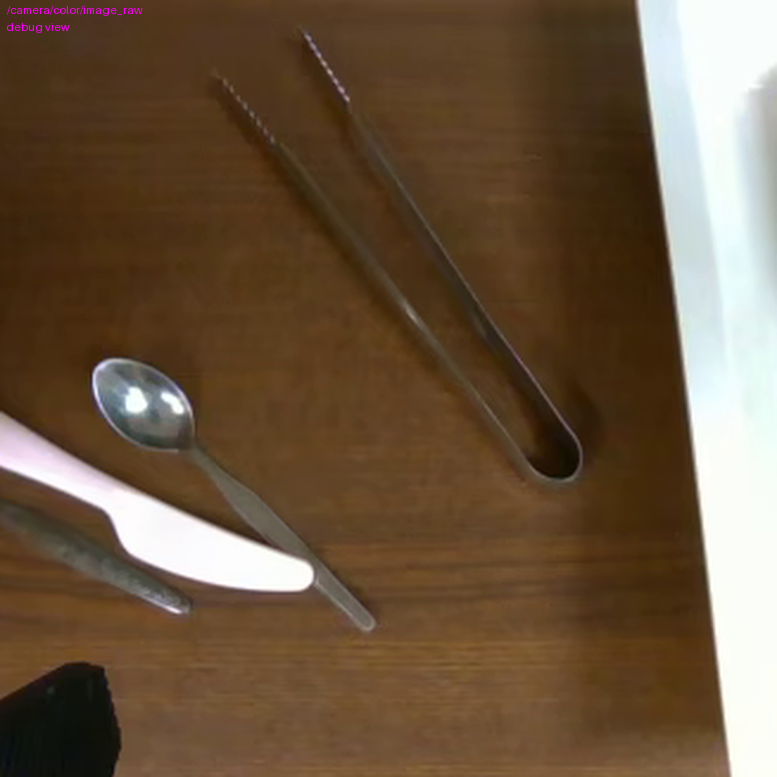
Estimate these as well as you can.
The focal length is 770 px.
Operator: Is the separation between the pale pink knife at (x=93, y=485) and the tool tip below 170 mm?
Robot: Nope.
